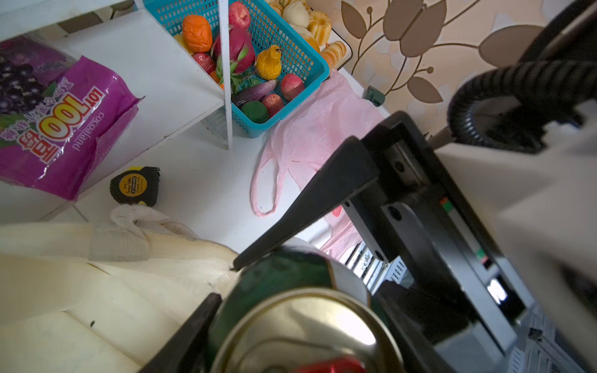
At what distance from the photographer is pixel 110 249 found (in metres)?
0.161

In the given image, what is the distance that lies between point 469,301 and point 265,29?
63.4cm

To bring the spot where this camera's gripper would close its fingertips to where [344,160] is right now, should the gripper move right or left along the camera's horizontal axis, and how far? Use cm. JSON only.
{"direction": "right", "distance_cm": 2.1}

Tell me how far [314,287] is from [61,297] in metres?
0.485

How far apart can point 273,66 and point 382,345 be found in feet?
1.868

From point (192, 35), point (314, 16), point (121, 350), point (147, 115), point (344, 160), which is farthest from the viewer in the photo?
point (314, 16)

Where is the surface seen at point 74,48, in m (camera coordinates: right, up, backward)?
(-0.311, 0.179, -0.289)

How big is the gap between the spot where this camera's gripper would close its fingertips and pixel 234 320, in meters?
0.040

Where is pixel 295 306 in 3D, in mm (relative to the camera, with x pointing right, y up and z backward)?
(-1, -33, -62)

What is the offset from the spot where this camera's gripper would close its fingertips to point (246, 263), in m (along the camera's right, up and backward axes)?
(-0.023, 0.018, -0.001)

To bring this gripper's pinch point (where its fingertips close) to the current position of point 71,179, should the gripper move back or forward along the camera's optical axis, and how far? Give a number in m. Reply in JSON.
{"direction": "forward", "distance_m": 0.115}

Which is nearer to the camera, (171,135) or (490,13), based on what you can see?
(171,135)

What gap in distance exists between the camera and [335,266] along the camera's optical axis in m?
0.076

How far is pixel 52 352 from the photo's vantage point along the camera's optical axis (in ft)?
1.018

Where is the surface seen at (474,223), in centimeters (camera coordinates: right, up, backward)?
(7.6, -1.5, -8.9)

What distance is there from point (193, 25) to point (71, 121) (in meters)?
0.334

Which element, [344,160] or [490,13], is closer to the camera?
[344,160]

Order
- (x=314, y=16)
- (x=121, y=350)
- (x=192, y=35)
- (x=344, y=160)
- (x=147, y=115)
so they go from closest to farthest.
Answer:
(x=344, y=160)
(x=147, y=115)
(x=121, y=350)
(x=192, y=35)
(x=314, y=16)

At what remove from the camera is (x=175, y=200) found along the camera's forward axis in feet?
1.367

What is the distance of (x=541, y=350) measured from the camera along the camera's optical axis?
544 millimetres

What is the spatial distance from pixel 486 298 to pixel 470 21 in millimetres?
637

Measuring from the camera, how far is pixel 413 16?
1.748ft

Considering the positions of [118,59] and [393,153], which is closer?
[393,153]

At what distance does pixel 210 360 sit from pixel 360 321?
0.046 meters

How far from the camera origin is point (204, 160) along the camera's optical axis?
0.457 meters

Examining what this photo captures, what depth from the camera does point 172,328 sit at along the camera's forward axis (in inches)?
14.03

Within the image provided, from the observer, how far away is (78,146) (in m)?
0.207
